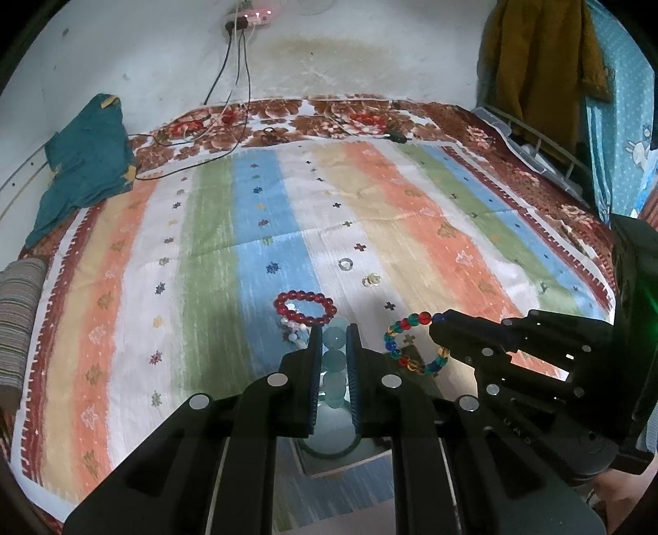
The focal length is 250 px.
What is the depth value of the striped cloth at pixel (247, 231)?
around 42.8 centimetres
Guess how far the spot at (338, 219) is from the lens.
around 45.6 centimetres
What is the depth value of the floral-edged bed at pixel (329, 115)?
around 80.3 centimetres
